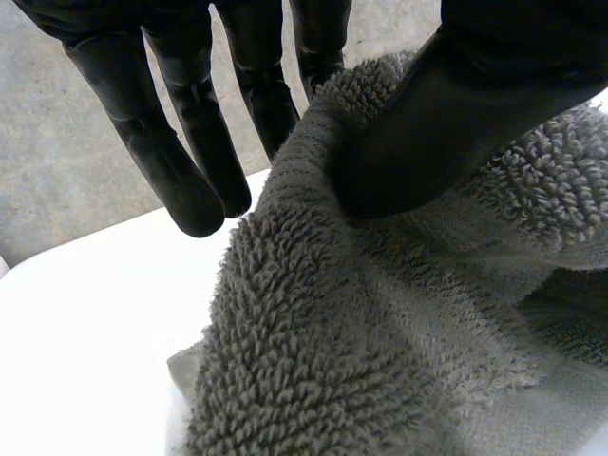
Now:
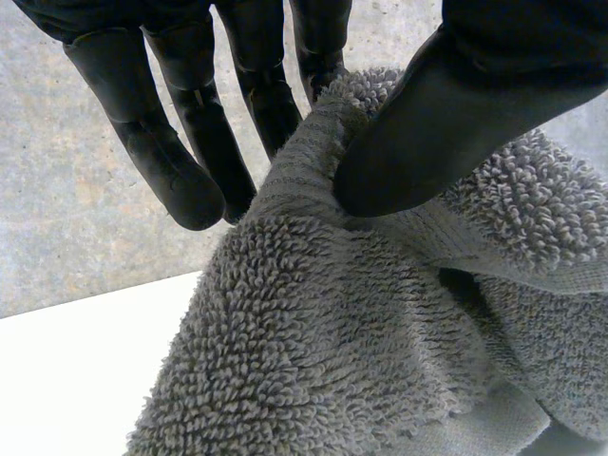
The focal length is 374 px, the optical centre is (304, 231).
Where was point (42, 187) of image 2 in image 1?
[87, 125]
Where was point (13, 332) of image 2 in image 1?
[95, 243]
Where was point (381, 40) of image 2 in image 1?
out of view
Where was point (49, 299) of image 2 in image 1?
[114, 218]
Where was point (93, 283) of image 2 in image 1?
[145, 202]
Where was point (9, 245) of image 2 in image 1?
[74, 178]
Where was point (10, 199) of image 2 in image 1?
[65, 138]
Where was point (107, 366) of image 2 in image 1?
[168, 256]
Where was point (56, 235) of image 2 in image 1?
[107, 165]
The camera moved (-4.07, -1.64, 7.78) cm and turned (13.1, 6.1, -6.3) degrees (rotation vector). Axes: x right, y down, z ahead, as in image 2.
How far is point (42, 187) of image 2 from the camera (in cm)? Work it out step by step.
In image 1: (87, 125)
Lens distortion: small
Corrected for the turn = (87, 125) rotated by (-13.1, -6.1, 6.3) degrees = (51, 184)
Shift in x = 51 - 42 = 9 px, too small to triangulate
Estimated depth ~ 49.9 cm
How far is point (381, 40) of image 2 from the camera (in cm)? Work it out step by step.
In image 1: out of view, so can't triangulate
Estimated depth ~ 67.8 cm
